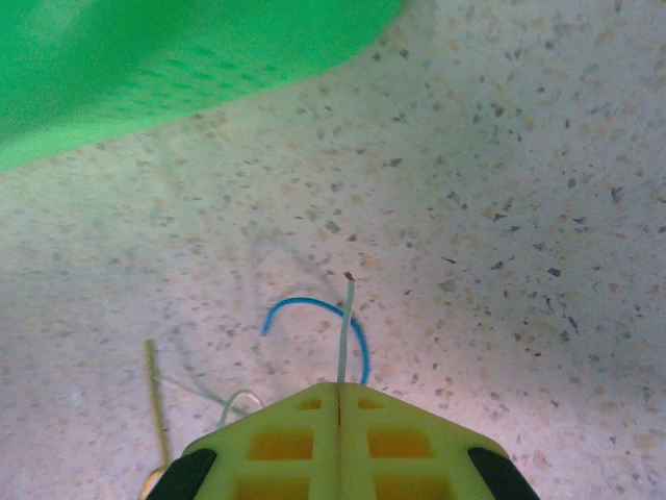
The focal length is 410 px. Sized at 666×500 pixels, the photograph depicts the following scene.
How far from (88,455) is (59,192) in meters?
0.13

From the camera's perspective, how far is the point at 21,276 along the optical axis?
0.22 m

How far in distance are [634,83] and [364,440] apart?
0.10 meters

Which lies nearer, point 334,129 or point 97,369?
point 334,129

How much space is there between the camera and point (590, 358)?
4.00 inches

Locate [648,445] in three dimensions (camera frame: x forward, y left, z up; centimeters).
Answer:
(9.7, -7.6, -4.6)

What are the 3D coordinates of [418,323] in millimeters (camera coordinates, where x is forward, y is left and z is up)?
(121, -25, -20)

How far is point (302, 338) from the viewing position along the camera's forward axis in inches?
5.48

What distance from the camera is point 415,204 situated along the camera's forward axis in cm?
11.9

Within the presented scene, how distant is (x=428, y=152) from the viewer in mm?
116

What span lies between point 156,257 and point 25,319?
0.359 ft

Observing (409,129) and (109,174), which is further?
(109,174)

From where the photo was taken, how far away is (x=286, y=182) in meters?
0.14

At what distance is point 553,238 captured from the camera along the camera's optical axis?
0.10 metres

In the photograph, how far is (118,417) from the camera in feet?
0.61

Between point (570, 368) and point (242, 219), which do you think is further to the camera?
point (242, 219)

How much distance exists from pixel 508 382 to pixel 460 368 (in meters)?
0.01
